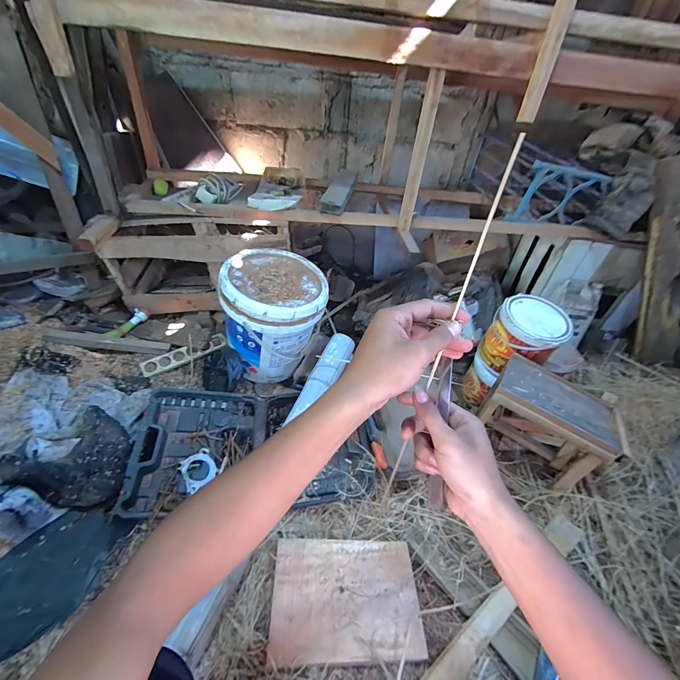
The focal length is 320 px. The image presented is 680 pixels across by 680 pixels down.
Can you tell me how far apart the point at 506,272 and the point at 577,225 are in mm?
371

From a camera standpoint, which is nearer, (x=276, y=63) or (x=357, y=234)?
(x=276, y=63)

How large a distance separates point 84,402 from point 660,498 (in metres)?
1.442

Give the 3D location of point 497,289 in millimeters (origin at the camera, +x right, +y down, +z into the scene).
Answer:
(625, -203, 1266)

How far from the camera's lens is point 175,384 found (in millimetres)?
1024

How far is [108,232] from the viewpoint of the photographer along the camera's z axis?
86.4 cm

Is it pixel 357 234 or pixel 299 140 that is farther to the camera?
pixel 357 234

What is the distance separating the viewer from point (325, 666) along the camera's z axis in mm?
538

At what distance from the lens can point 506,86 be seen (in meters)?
1.272

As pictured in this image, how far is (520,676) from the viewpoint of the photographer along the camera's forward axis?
0.563 meters

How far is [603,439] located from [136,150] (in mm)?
1784

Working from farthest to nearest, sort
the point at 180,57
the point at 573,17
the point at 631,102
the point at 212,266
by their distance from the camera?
the point at 631,102 → the point at 180,57 → the point at 212,266 → the point at 573,17

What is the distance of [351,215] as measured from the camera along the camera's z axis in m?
1.039

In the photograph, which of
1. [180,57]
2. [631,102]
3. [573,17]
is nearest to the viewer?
[573,17]

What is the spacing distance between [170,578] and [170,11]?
1033 millimetres

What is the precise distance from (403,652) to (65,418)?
916 mm

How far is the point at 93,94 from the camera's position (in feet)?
3.476

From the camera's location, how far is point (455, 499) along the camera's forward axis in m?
0.310

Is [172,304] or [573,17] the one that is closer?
[573,17]

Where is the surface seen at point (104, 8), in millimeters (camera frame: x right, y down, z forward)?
(-497, -698, 675)

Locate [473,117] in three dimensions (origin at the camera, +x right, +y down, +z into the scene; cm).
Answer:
(56.1, -93.3, 134.1)

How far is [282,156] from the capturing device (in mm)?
1392

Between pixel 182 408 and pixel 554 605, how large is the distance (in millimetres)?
852
